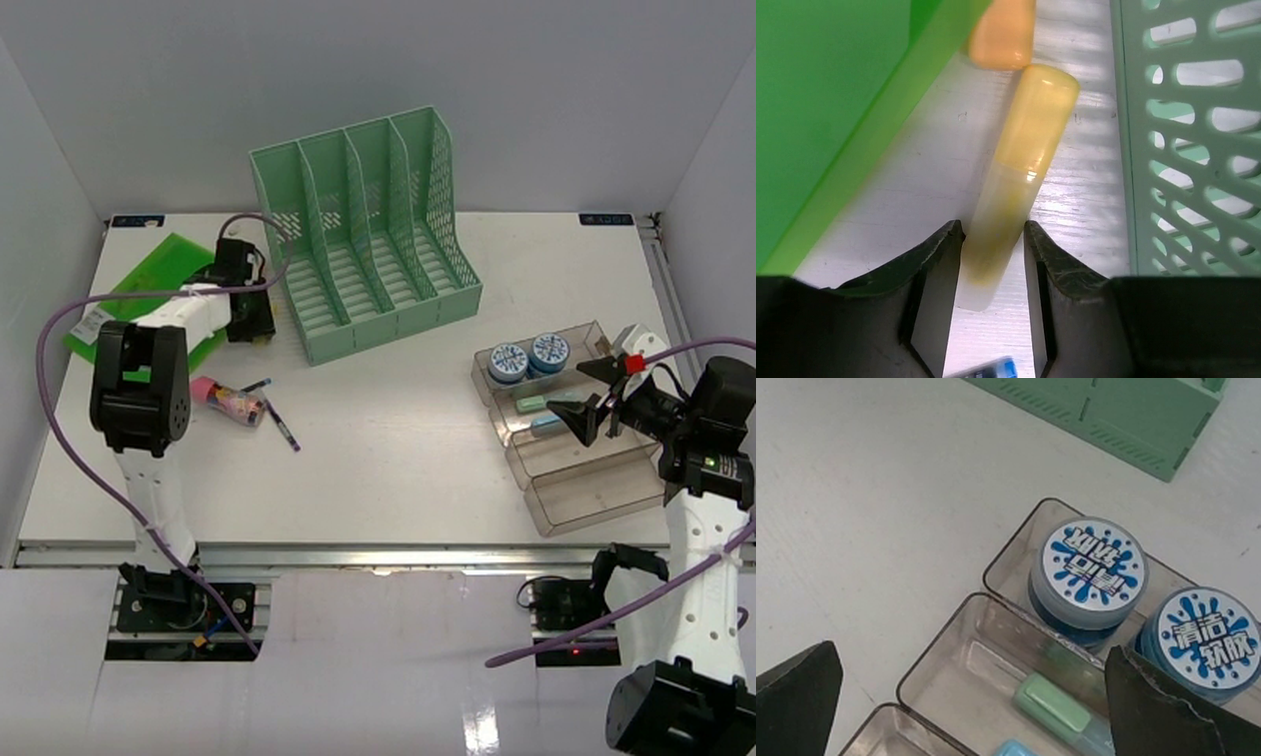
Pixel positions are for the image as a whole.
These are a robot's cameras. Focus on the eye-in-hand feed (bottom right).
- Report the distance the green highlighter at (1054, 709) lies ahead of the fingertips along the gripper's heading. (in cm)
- 8.3 cm.
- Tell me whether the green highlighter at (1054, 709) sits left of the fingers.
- No.
